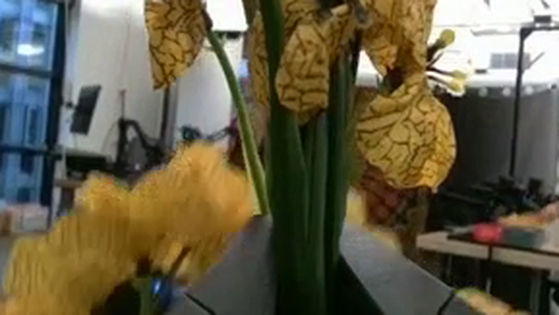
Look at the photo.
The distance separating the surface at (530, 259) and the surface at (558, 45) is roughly 1.44 metres.
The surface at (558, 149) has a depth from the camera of 3.21 metres.
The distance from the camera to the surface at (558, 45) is 3.34 metres.
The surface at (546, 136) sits 3.26 metres from the camera.
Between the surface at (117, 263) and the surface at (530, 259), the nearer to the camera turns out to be the surface at (117, 263).
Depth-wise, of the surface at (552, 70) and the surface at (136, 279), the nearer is the surface at (136, 279).
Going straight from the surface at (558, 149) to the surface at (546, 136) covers 0.09 metres.
